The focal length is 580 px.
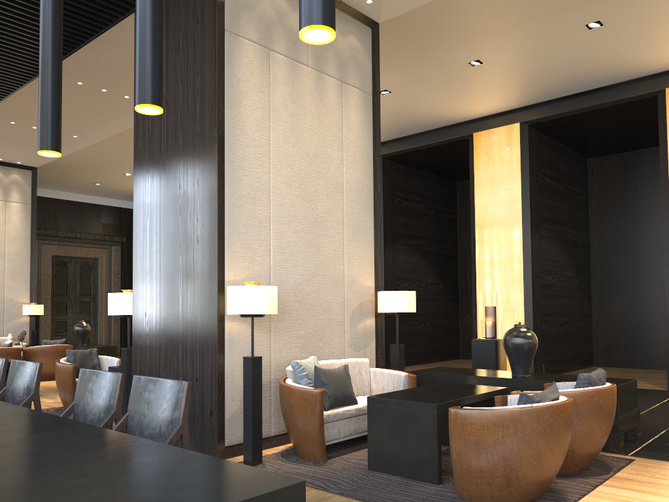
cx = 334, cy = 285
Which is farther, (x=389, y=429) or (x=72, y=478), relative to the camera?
(x=389, y=429)

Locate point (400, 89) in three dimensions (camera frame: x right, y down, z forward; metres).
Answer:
(0.97, -2.89, 8.53)

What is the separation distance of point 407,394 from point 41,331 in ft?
44.0

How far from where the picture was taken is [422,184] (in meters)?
12.4

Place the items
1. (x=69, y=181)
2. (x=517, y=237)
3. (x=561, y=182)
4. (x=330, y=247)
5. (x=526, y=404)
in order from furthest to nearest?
(x=69, y=181)
(x=561, y=182)
(x=517, y=237)
(x=330, y=247)
(x=526, y=404)

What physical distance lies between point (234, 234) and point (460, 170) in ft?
29.0

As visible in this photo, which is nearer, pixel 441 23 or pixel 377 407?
pixel 377 407

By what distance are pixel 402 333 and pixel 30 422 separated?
9.70 meters

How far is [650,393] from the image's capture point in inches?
300

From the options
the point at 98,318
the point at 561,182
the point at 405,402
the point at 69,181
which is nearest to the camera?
the point at 405,402

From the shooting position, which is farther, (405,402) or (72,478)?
(405,402)

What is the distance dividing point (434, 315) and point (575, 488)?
8977mm

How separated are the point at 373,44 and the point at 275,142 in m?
1.95

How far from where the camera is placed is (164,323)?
16.1ft

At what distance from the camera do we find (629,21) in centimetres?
658

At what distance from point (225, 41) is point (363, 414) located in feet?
10.6

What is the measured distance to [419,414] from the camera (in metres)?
3.83

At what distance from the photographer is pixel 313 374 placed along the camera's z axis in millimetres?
4679

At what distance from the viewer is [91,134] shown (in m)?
9.87

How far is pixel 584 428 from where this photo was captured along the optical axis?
3839 mm

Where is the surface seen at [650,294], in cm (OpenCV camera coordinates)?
(586, 17, 1073)

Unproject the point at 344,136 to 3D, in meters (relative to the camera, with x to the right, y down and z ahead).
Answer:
(0.10, -1.46, 5.69)

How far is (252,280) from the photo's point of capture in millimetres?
4737
